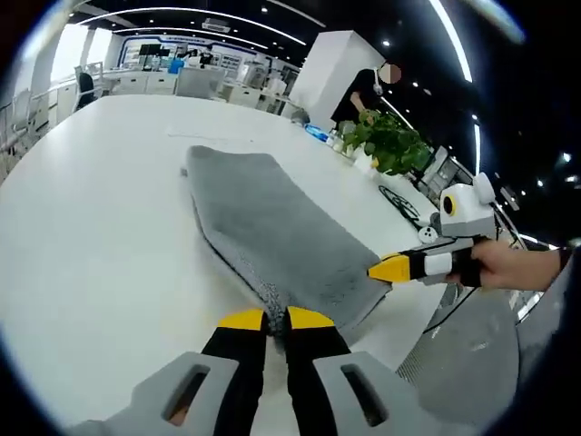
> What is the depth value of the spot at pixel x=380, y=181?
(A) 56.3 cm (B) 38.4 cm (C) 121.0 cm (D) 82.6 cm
D
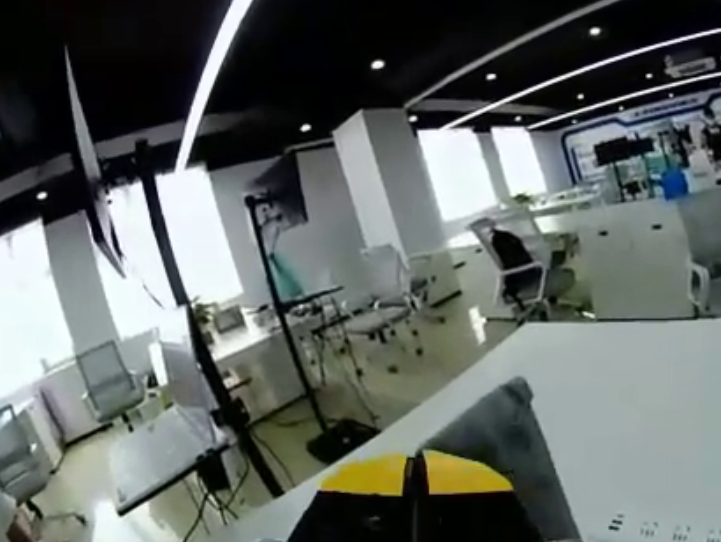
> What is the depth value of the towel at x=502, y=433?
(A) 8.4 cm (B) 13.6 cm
B
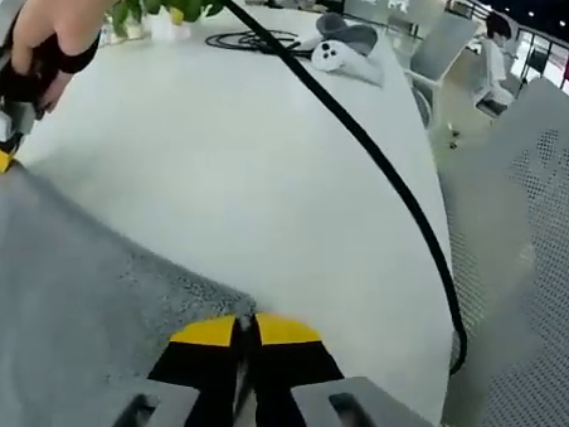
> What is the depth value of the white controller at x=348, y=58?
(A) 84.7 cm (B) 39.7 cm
B
